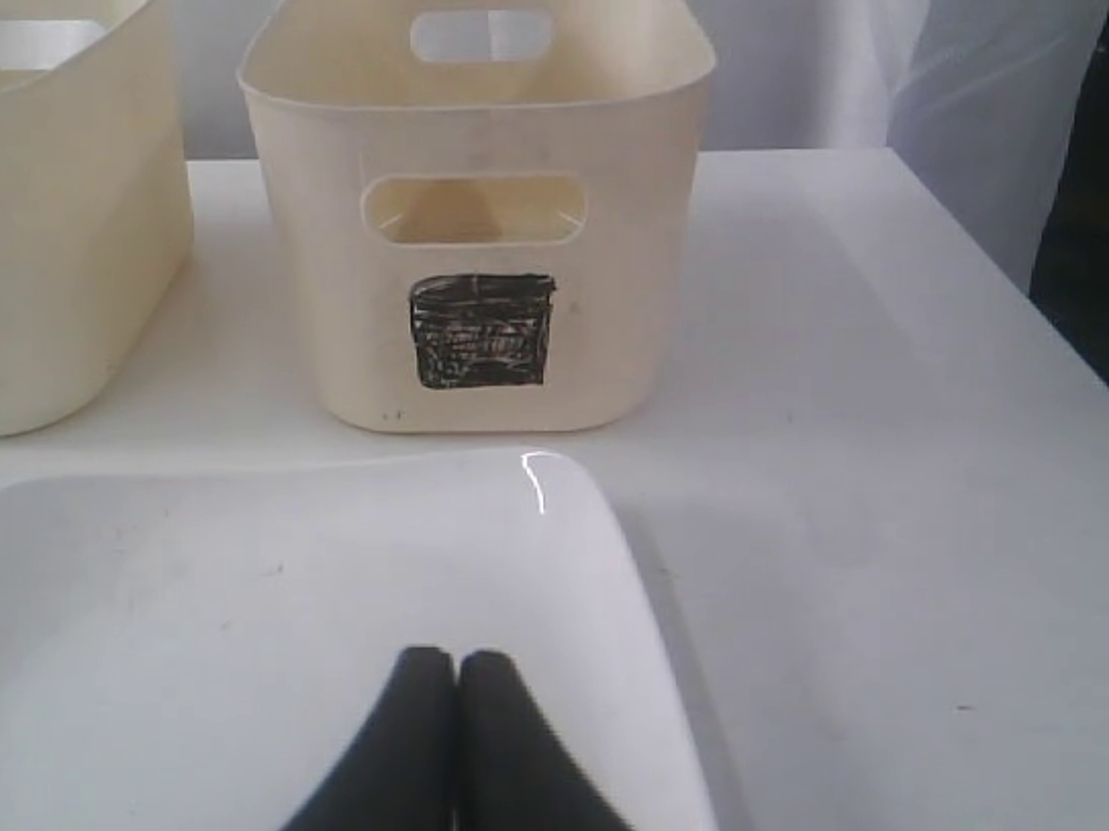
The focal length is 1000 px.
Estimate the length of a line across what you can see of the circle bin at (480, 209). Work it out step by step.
Actual span: about 15.2 cm
Edges: (276, 216), (685, 216)
Span in the image = 685 - 276 = 409 px
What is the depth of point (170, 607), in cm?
36.8
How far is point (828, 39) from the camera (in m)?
0.74
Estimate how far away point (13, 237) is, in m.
0.40
